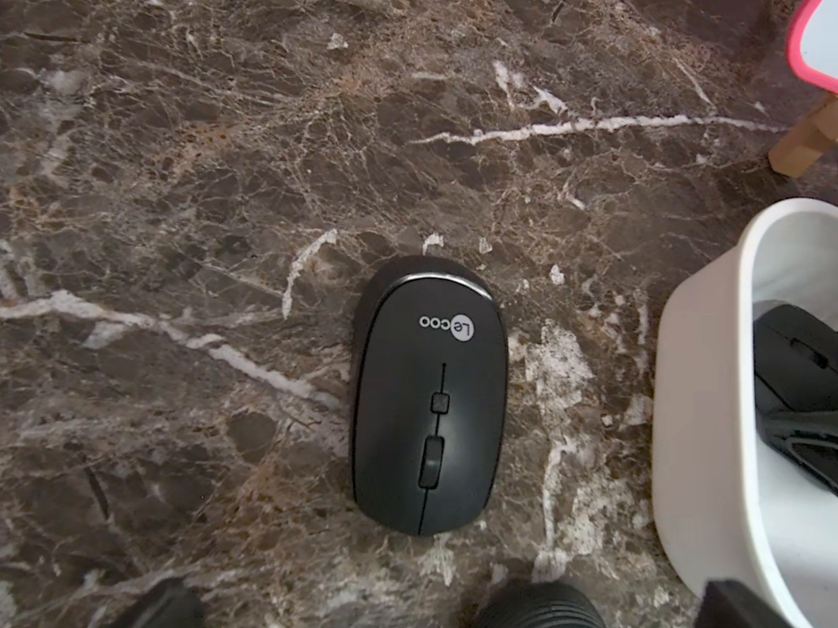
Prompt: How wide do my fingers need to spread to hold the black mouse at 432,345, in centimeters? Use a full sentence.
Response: In reality, the black mouse at 432,345 is 5 cm wide.

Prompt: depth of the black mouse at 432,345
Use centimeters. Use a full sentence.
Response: The black mouse at 432,345 lies at roughly 19 cm from the camera.

